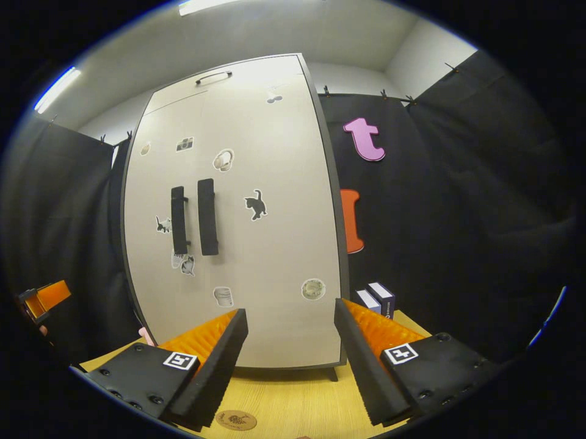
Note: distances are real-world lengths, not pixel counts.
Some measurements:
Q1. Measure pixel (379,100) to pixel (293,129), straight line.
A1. Around 44.2 inches

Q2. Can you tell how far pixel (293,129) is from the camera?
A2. Around 14.8 inches

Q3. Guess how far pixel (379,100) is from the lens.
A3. Around 39.7 inches

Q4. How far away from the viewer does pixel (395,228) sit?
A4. Around 35.7 inches

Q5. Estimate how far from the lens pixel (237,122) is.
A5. Around 15.1 inches

